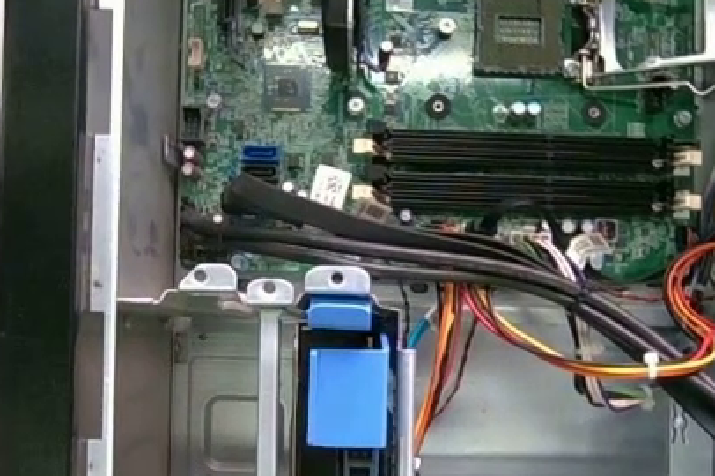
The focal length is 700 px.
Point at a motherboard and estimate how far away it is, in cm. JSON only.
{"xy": [381, 44], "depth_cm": 32.1}
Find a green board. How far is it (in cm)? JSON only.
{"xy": [235, 103], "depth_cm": 32.5}
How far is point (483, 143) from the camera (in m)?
0.324
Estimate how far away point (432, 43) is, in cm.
33.0
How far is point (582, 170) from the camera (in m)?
0.329
